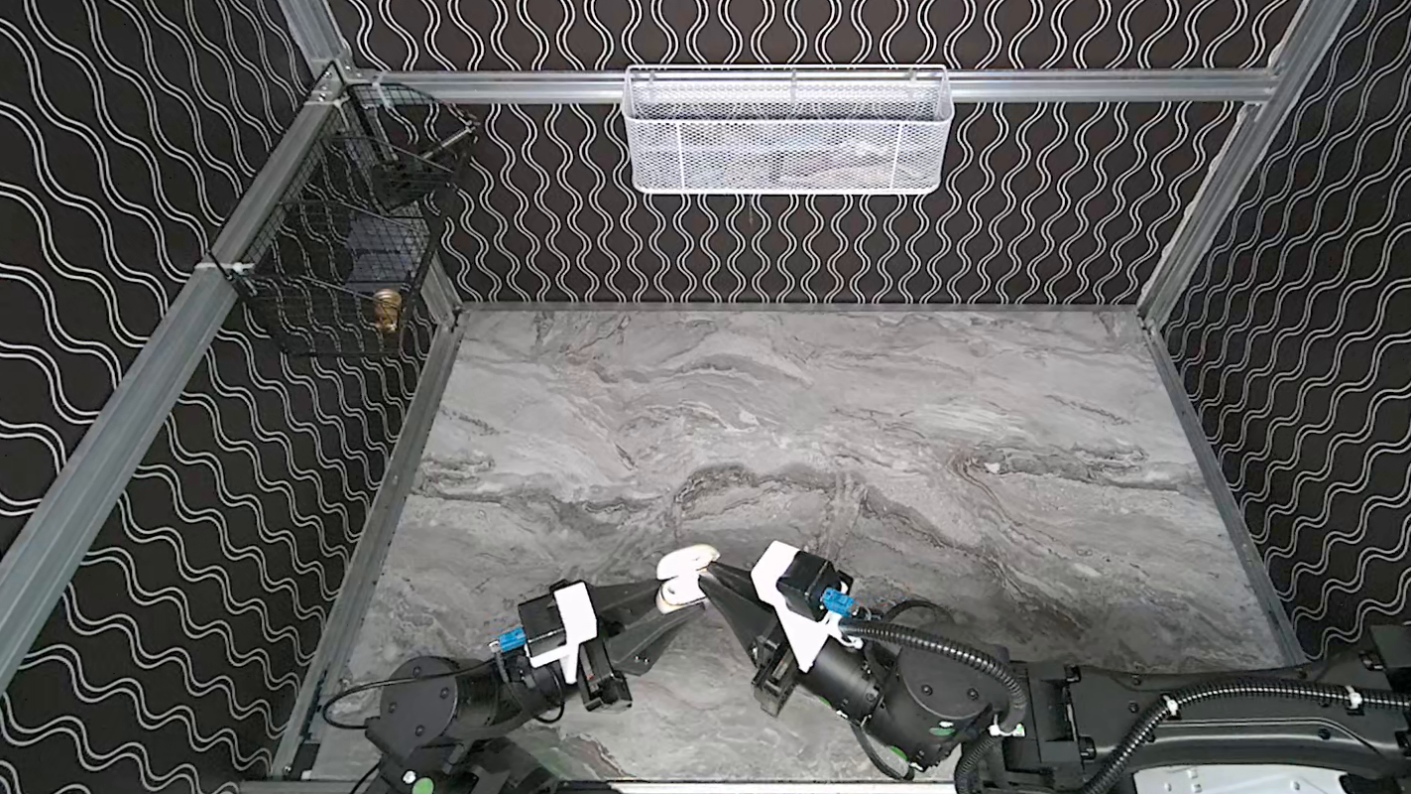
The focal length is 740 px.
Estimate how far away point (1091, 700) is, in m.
0.483
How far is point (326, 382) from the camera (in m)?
0.938
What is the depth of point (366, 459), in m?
1.030
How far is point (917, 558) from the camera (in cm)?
95.6
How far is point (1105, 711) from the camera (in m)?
0.477
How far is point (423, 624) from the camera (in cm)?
89.8
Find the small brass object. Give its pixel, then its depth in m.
(388, 301), 0.834 m
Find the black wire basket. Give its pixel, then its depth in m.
(359, 199), 1.018 m
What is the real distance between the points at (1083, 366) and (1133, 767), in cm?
79.2
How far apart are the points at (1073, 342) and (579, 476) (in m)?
0.795
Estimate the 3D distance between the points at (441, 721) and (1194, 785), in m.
0.580
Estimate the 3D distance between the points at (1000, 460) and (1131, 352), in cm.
31.9
